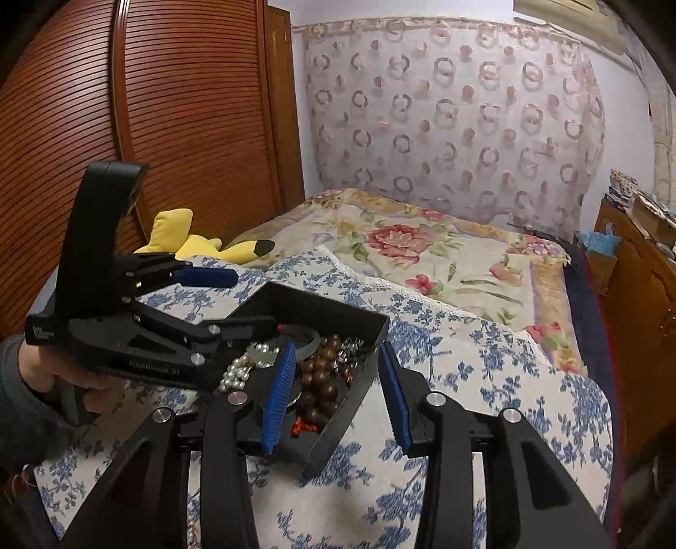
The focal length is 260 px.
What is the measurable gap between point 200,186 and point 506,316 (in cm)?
115.7

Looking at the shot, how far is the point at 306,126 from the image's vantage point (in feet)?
6.29

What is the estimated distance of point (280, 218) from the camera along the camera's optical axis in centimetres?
114.6

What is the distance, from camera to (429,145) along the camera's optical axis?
1599 millimetres

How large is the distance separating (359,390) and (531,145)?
6.385 feet

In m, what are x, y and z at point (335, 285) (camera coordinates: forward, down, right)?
(0.687, 0.001, -0.003)

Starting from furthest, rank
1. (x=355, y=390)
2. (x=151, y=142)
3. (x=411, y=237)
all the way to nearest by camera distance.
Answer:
(x=411, y=237), (x=151, y=142), (x=355, y=390)

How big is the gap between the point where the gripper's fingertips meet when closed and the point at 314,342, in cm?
10.8

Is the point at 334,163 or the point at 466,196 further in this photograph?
the point at 334,163

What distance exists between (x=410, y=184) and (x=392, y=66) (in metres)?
0.95

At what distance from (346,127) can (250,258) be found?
1.65 metres

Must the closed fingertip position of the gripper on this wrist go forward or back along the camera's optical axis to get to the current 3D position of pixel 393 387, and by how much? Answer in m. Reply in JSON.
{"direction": "back", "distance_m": 0.039}

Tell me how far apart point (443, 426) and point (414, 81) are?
2.03m

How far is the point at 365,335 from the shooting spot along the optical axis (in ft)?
0.73

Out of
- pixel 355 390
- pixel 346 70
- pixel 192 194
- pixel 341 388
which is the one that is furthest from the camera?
pixel 346 70

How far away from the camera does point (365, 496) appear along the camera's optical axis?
139mm

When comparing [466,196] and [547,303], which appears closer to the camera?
[547,303]

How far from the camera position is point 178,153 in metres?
0.73

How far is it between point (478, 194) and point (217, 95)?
174.5 cm

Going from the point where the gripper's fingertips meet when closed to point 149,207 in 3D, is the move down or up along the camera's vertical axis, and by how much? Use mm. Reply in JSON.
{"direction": "up", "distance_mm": 302}

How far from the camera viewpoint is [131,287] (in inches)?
5.55

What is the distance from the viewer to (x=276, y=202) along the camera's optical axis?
1.30 metres

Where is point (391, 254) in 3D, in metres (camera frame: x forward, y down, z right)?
(0.935, -0.114, 0.203)

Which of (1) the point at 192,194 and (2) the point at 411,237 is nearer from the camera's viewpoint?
(1) the point at 192,194

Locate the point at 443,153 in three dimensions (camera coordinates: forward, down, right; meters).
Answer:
(1.584, -0.940, 0.766)

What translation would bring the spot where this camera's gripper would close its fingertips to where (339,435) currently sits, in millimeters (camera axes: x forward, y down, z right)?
(38, 73, 1)

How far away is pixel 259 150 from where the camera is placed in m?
1.08
